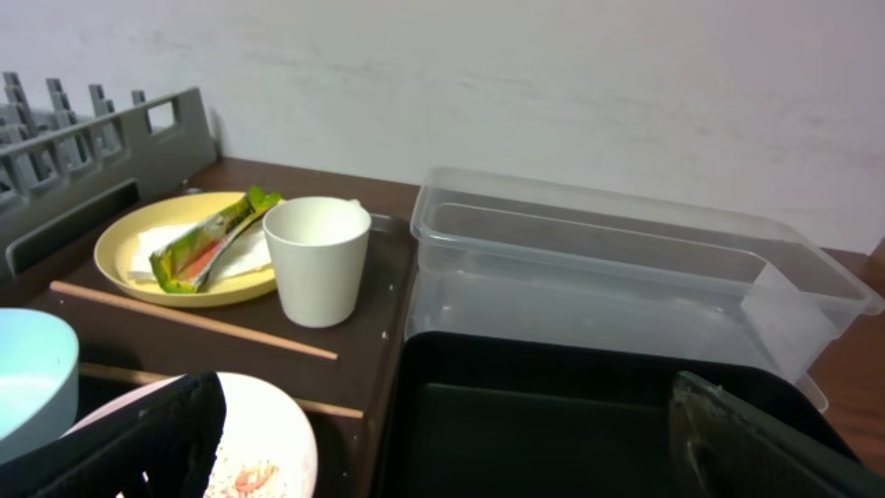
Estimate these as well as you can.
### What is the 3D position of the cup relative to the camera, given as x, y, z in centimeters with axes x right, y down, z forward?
(-9.9, -1.7, 36.0)

